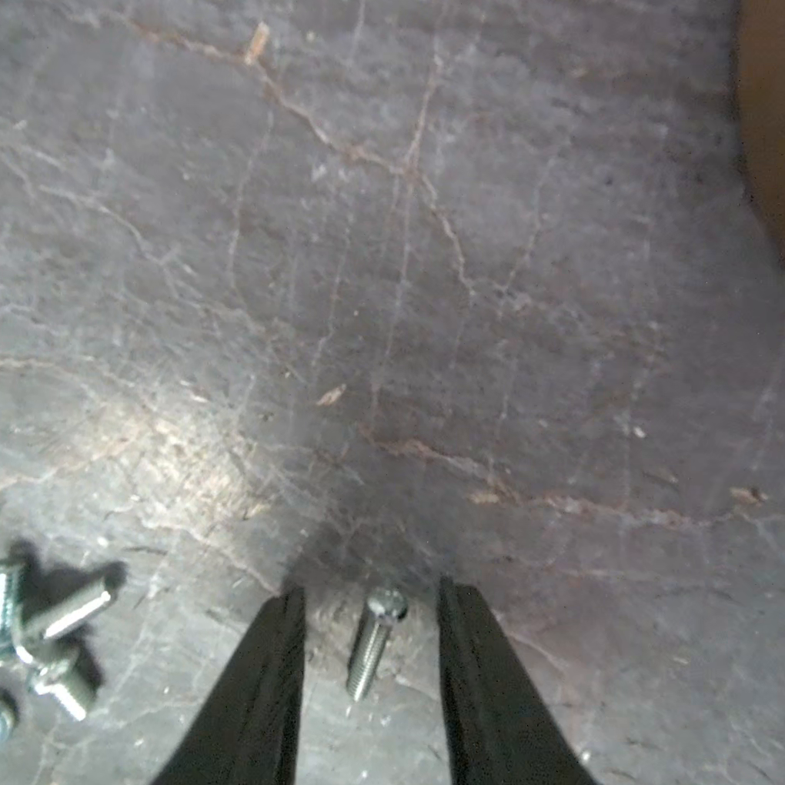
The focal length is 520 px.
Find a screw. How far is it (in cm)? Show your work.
Location: (385, 609)
Endpoints: (347, 686), (395, 589)
Span in the image = √((395 − 347)² + (686 − 589)²) = 108 px
Actual span ≈ 2.2 cm
Distance = focal length × actual span / span in the image = 520 × 2.2 / 108 = 10.6 cm
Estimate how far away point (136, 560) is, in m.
0.098
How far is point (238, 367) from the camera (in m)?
0.090
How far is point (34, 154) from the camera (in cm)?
8.4
